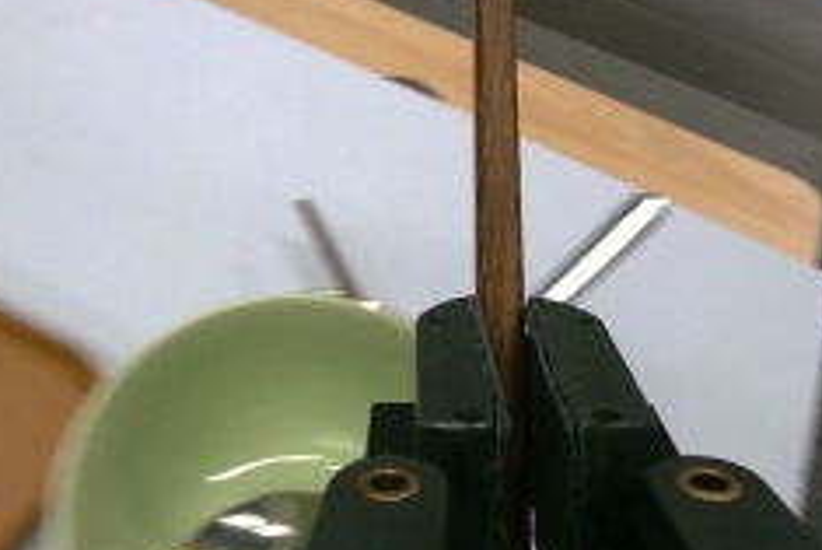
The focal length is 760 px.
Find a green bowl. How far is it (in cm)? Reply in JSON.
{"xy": [229, 418], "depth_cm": 24.2}
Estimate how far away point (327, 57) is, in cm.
42.0
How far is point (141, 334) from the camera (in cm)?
29.5
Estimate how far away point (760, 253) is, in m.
0.377
